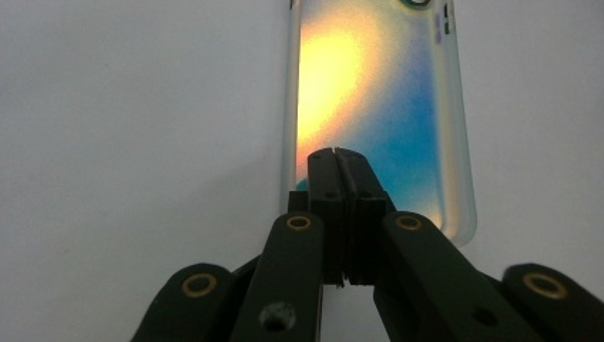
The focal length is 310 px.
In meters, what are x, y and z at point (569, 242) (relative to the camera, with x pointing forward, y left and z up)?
(0.137, -0.119, -0.032)

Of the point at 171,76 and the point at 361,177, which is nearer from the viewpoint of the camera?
the point at 361,177

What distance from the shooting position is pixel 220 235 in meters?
0.103

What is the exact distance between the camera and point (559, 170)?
0.482ft

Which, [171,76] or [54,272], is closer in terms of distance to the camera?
[54,272]

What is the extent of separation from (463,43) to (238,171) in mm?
129

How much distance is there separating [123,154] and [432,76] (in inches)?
5.20

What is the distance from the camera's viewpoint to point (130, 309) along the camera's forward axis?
91 mm

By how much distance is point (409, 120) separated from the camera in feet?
0.437

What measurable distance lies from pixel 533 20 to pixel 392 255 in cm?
18.3

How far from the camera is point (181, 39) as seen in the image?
118 mm

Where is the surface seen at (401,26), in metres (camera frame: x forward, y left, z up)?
(0.146, -0.047, 0.069)

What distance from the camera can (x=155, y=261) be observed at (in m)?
0.096

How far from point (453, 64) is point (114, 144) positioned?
0.488 feet

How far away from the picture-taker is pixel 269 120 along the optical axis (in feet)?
0.386

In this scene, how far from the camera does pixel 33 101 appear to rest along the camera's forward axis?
10.0cm

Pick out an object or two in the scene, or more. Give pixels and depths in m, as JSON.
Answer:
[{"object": "phone case", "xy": [378, 86], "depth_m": 0.134}]
